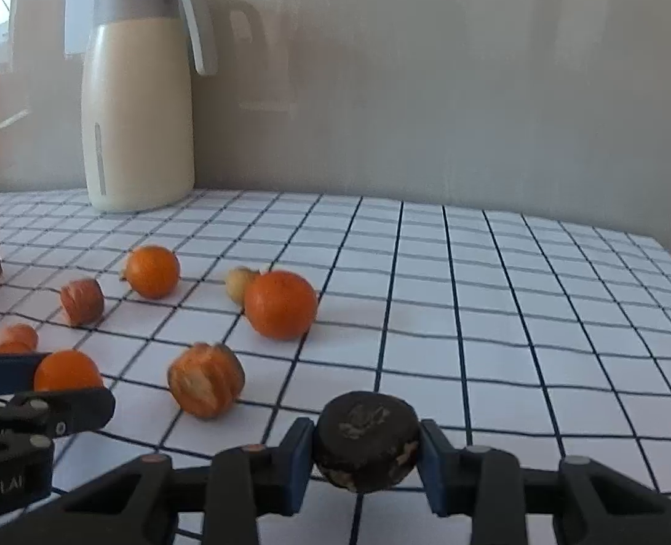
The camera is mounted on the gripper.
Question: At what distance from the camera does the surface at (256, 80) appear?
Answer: As far as I can tell, the surface at (256, 80) is 512 mm from the camera.

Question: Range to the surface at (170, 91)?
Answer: Looking through the camera, the surface at (170, 91) is about 449 mm away.

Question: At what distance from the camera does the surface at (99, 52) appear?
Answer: The surface at (99, 52) has a depth from the camera of 411 mm.

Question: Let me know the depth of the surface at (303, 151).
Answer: The estimated depth of the surface at (303, 151) from the camera is 540 mm.

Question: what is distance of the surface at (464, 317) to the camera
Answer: The distance between the lens and the surface at (464, 317) is 304 mm.

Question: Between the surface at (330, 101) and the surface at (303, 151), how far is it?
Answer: The actual distance between the surface at (303, 151) and the surface at (330, 101) is close to 69 mm.

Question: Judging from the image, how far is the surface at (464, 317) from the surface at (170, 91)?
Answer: Straight-line distance, the surface at (464, 317) to the surface at (170, 91): 381 mm.

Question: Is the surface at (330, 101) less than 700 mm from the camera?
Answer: yes

